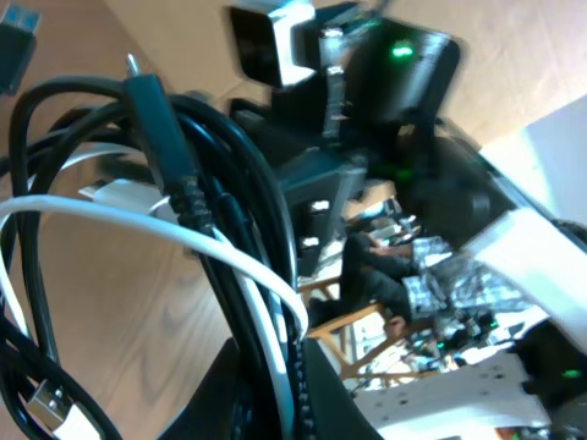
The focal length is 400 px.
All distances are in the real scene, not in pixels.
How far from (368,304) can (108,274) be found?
1.708m

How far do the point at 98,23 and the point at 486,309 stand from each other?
5.676 ft

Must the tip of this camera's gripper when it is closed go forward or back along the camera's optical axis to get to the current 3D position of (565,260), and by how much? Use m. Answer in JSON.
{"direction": "forward", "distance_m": 0.208}

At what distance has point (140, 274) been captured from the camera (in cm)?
51.3

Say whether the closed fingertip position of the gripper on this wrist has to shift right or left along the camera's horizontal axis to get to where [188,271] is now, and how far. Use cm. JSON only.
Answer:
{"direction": "left", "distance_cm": 15.5}

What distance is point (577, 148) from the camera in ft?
11.593

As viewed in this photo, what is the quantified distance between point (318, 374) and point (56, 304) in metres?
0.408

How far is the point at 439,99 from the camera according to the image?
264 mm

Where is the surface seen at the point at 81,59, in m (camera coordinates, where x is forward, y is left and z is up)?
(0.601, 0.332, 0.251)

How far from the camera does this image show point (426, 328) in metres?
1.860

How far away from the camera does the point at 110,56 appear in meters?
0.675

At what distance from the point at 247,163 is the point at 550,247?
0.290m

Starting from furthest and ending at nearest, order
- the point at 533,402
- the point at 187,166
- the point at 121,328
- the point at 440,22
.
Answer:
1. the point at 440,22
2. the point at 121,328
3. the point at 533,402
4. the point at 187,166

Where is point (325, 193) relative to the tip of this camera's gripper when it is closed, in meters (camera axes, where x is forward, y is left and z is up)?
(0.092, -0.020, 0.046)

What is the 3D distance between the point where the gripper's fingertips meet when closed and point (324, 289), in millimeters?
2235

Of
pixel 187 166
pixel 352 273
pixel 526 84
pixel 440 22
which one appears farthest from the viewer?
pixel 352 273

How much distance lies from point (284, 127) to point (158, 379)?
372 mm

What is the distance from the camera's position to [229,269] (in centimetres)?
7.7

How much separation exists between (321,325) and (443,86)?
76.41 inches

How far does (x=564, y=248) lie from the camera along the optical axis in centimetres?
30.1

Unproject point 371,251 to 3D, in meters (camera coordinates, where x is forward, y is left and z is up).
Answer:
(2.098, -0.401, -0.162)

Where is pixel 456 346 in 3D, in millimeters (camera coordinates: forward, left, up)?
(1787, -720, -560)

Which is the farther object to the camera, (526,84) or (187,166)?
(526,84)

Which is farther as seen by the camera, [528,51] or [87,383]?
[528,51]

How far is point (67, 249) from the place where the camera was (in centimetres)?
43.2

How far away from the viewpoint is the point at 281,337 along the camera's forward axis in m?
0.082

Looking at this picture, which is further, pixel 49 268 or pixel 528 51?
pixel 528 51
